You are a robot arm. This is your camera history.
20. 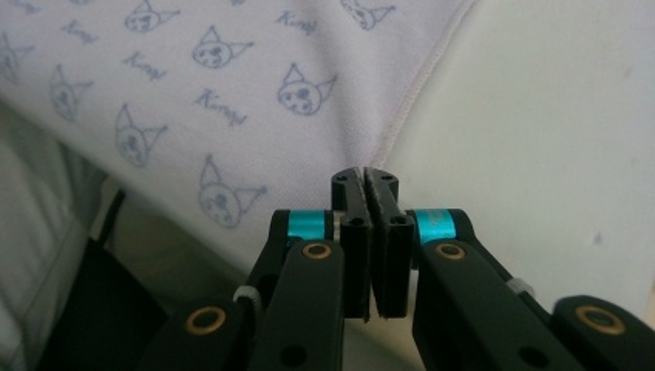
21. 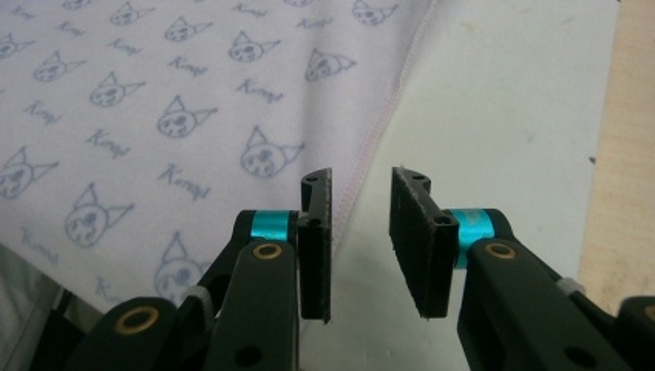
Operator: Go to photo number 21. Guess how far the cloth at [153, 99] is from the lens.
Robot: 18 cm
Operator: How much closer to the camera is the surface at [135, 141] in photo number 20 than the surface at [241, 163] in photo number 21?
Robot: 2 cm
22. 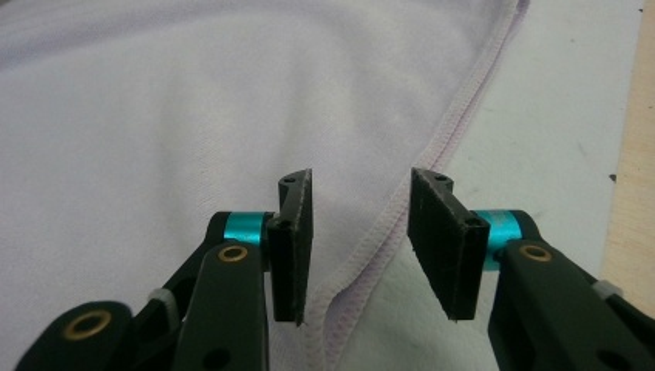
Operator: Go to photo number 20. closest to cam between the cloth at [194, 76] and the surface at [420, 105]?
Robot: The surface at [420, 105]
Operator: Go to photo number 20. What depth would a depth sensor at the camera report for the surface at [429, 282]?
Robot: 7 cm
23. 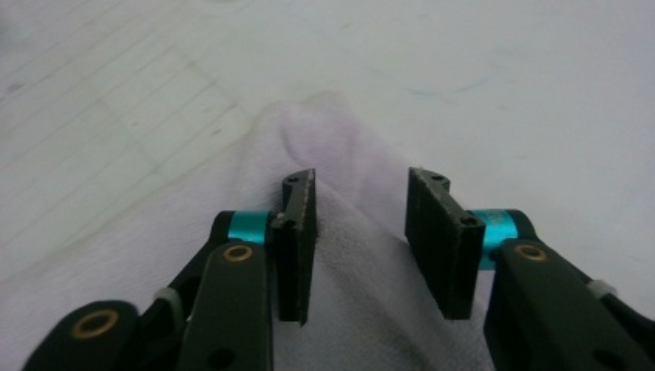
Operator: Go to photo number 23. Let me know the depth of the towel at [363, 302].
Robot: 10 cm
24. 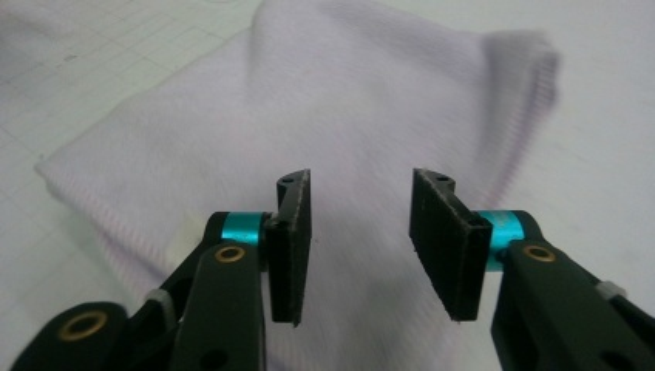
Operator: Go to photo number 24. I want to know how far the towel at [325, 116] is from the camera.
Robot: 21 cm
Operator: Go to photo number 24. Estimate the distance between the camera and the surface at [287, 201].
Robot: 8 cm
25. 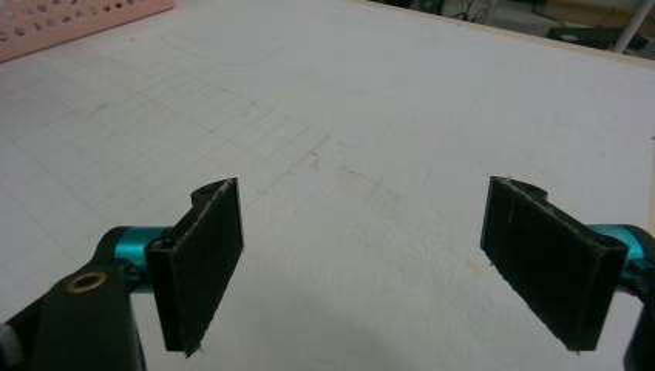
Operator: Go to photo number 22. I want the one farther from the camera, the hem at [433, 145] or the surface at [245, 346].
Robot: The hem at [433, 145]
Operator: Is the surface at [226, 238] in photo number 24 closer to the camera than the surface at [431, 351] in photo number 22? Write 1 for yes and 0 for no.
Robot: 1
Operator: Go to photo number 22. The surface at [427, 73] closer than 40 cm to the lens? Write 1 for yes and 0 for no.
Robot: 1
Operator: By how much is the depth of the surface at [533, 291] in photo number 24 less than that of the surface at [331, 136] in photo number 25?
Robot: 19 cm
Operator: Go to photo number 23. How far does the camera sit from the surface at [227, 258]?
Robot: 7 cm
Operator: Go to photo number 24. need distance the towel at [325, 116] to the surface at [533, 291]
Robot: 16 cm
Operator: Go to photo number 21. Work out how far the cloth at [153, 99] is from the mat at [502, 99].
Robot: 18 cm
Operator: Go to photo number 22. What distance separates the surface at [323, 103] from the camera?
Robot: 17 cm
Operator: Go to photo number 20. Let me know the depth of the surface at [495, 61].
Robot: 14 cm
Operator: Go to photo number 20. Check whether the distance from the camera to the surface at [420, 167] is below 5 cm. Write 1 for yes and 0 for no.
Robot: 0
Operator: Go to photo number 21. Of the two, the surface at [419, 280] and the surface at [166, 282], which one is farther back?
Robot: The surface at [166, 282]
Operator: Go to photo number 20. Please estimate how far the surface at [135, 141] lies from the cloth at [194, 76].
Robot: 4 cm
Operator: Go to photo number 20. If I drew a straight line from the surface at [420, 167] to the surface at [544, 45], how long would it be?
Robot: 10 cm
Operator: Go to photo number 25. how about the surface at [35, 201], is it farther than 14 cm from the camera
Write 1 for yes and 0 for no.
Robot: 1
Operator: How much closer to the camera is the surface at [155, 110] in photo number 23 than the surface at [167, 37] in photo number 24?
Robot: 9 cm
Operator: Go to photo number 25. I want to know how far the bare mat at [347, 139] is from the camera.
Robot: 25 cm
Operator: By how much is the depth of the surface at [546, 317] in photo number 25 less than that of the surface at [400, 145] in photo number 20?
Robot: 3 cm
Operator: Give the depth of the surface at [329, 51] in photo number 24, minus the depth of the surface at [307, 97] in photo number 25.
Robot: -5 cm
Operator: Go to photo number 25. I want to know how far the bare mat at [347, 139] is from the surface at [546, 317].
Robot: 19 cm
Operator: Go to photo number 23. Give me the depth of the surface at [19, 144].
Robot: 17 cm
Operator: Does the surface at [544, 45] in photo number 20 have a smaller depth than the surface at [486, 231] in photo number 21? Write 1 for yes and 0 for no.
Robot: 0
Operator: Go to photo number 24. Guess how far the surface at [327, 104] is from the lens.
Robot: 21 cm
